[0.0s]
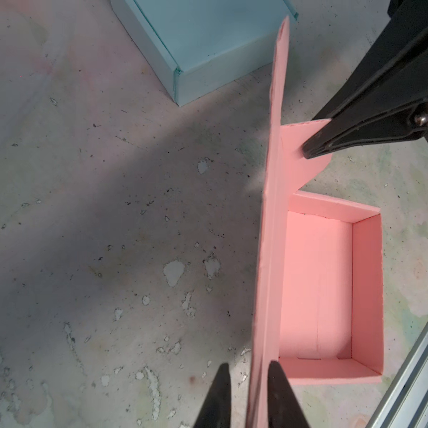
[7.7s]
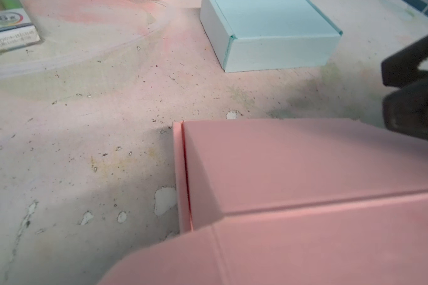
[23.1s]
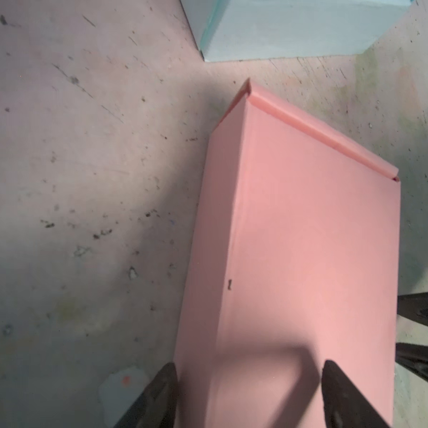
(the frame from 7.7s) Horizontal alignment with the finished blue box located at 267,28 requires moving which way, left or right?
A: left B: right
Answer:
B
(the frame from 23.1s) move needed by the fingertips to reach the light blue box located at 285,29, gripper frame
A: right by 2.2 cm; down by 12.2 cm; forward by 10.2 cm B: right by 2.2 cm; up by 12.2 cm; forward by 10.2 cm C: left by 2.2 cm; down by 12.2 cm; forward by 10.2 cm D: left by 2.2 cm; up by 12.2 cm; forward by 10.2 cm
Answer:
B
